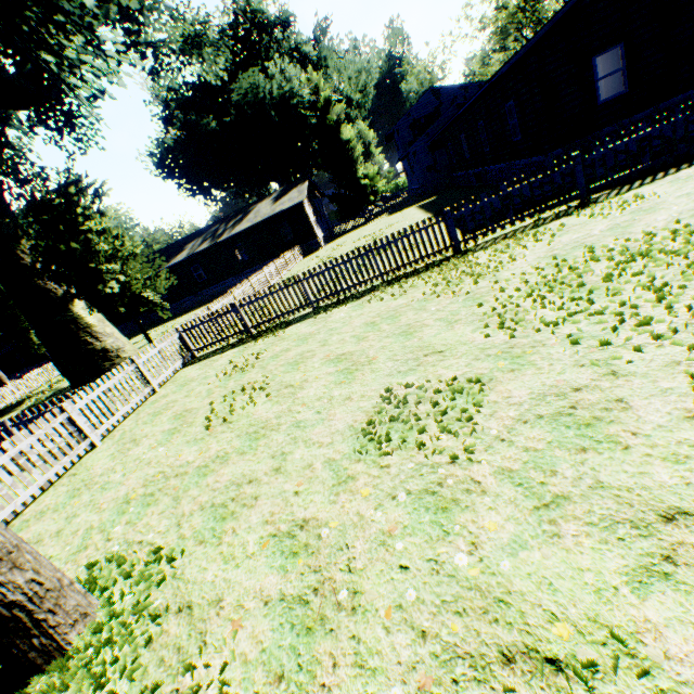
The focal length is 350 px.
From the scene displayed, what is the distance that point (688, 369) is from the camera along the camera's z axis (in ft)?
10.3

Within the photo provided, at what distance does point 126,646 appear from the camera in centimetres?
312

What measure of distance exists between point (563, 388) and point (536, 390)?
0.26m

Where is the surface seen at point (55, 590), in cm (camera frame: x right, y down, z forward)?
(-282, 235, 336)

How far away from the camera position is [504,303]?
20.1ft

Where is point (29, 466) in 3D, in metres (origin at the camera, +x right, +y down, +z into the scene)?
(-6.50, 2.45, 7.11)

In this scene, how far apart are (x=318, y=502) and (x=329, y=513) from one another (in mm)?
235

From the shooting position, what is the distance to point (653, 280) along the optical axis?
4.77m

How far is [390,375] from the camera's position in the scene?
18.1 feet

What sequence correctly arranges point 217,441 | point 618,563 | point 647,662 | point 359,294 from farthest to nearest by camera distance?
1. point 359,294
2. point 217,441
3. point 618,563
4. point 647,662

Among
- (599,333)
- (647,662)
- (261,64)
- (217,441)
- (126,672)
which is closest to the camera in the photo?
(647,662)

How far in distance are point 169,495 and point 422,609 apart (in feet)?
13.6

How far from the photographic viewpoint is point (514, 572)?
237cm

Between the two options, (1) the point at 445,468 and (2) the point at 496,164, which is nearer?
(1) the point at 445,468

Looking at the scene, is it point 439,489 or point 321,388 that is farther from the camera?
point 321,388

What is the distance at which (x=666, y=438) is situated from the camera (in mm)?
2746

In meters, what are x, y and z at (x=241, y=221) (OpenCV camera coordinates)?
(-10.07, -11.93, 33.06)

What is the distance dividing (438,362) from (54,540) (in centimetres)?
648

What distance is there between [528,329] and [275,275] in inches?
804

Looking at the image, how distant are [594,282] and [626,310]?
1.16 metres

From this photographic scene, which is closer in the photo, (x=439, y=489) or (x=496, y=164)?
(x=439, y=489)

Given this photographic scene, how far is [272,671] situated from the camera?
8.02ft

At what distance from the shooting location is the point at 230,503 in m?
4.33
